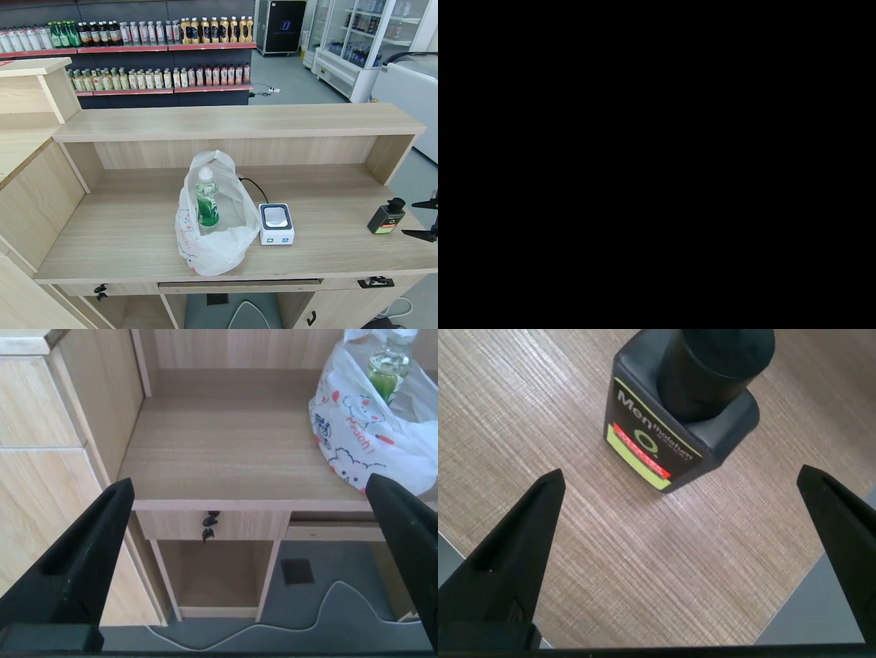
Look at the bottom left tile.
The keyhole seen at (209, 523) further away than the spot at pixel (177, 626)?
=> No
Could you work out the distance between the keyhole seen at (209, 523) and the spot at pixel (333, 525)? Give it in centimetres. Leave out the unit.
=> 22.6
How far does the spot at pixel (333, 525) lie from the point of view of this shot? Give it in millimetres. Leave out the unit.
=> 537
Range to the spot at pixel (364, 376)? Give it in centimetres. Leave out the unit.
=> 46.0
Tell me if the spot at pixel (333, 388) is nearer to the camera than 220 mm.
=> No
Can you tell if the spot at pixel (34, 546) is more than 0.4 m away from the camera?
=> Yes
